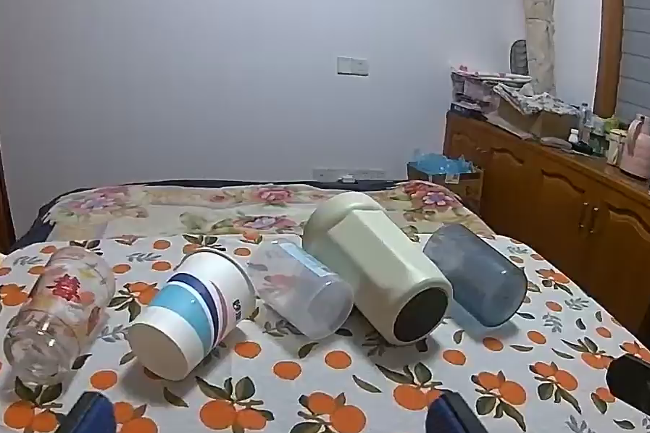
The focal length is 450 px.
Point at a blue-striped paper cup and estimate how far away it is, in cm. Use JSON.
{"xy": [193, 314], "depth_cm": 29.7}
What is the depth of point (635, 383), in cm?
13.3
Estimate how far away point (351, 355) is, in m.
0.346
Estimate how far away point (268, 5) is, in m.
1.904
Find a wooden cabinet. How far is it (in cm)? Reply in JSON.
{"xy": [588, 209], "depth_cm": 135.4}
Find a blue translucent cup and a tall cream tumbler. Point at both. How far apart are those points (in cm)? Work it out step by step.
Blue translucent cup: at (476, 274), depth ~ 37.6 cm
Tall cream tumbler: at (378, 267), depth ~ 34.4 cm
Offset across the image ~ 10.2 cm
Depth offset = 37.6 - 34.4 = 3.2 cm
Straight-line distance = sqrt(offset across the image**2 + depth offset**2) = sqrt(10.2**2 + 3.2**2) = 10.7 cm
